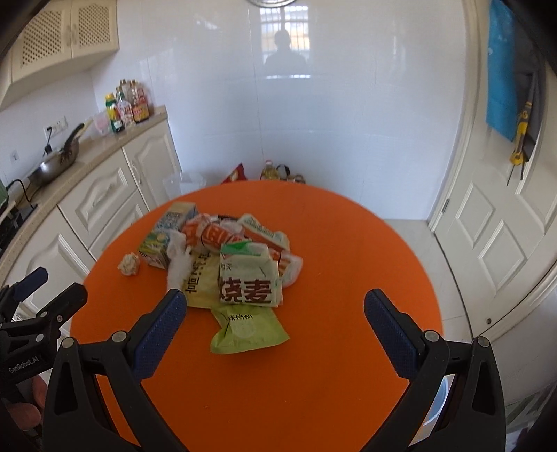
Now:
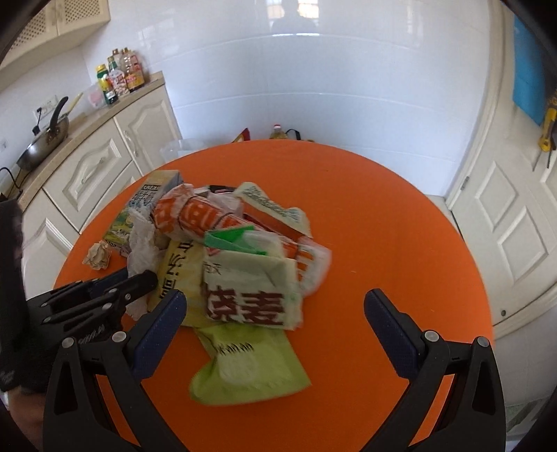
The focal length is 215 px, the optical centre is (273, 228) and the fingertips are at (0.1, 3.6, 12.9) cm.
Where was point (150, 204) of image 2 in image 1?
[176, 227]
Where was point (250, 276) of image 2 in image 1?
[249, 270]
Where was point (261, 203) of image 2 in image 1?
[256, 228]
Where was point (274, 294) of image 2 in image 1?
[265, 281]
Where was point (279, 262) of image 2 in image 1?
[268, 259]
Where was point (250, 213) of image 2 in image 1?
[249, 235]
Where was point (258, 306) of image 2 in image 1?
[255, 290]
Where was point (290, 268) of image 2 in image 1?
[274, 264]
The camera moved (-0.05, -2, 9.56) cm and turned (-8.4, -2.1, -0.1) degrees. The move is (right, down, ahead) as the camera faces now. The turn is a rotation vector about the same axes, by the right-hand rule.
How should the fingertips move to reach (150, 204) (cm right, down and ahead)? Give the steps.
Same point in image 1: (176, 227)
Lens distortion: too large to triangulate
Depth ≈ 20.9 cm
Right of the camera ≈ -13.5 cm
Down from the camera ≈ -2.6 cm
From the fingertips = (right, down, depth) - fingertips = (-13.5, -2.6, 20.9) - (0.1, 3.6, 12.9) = (-13.6, -6.2, 8.0) cm
Between the fingers? no
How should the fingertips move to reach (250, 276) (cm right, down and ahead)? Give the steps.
Same point in image 1: (249, 270)
Lens distortion: small
Without the rotation = (249, 270) rotated by (8.4, 2.1, 0.1) degrees = (257, 238)
Shift in y = 238 - 276 = -38 px
Pixels from centre = 238 - 228 = 10 px
Depth = (focal length × move down - pixels from centre × move ahead) / shift = (215 × (-2) - 10 × 9.56) / (-38) = (-430 - 95.6) / (-38) = -525.6 / (-38) = 13.8 cm
Right of the camera = (x - centre x) × depth / focal length = (250 - 273) × 13.8 / 215 = -1.5 cm
Down from the camera = (y - centre y) × depth / focal length = (276 - 228) × 13.8 / 215 = 3.1 cm
From the fingertips = (right, down, depth) - fingertips = (-1.5, 3.1, 13.8) - (0.1, 3.6, 12.9) = (-1.6, -0.5, 0.9) cm
Between the fingers? maybe
